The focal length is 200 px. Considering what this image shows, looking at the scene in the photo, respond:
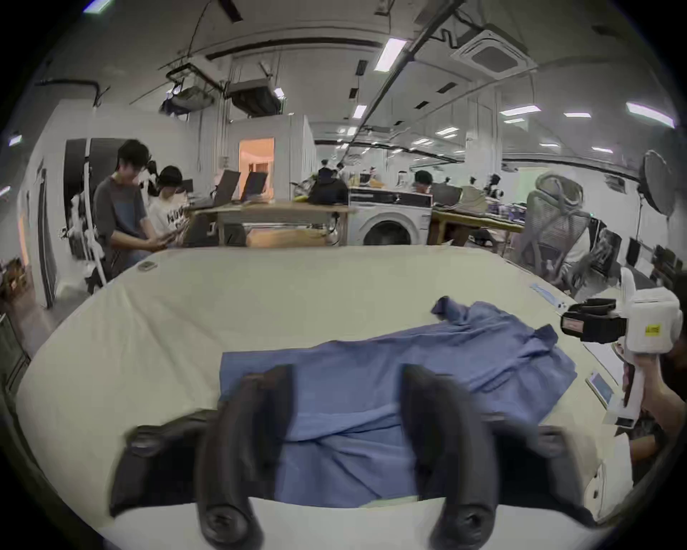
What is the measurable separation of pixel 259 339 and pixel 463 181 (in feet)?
23.62

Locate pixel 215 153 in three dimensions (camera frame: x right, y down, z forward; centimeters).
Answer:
(-347.8, -331.4, 416.2)

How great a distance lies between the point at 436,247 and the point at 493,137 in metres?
6.62

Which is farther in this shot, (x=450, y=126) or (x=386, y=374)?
(x=450, y=126)

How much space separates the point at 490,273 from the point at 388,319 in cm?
62.3

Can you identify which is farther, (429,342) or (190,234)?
(190,234)

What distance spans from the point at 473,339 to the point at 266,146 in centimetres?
647.7

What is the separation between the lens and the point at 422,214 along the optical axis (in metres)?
1.30

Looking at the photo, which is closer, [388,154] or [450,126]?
[450,126]

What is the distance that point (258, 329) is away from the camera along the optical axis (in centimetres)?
38.2

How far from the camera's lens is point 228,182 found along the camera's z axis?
988 mm

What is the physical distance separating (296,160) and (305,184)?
482.6 centimetres

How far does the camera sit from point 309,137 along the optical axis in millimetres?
5606

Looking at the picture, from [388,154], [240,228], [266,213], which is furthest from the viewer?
[388,154]

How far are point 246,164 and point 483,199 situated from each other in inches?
236.96

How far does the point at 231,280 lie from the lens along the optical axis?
57.7 cm

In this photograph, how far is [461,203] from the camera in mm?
1463

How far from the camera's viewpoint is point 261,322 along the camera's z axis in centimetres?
40.3

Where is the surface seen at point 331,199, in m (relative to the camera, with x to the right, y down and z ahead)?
(-0.073, -0.452, 1.151)

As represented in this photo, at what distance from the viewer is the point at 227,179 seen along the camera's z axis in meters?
0.96

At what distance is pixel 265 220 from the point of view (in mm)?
1163

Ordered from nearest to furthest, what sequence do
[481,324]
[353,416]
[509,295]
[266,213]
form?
[353,416]
[481,324]
[509,295]
[266,213]

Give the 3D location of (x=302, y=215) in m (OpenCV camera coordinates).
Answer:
(-0.240, -0.345, 1.124)
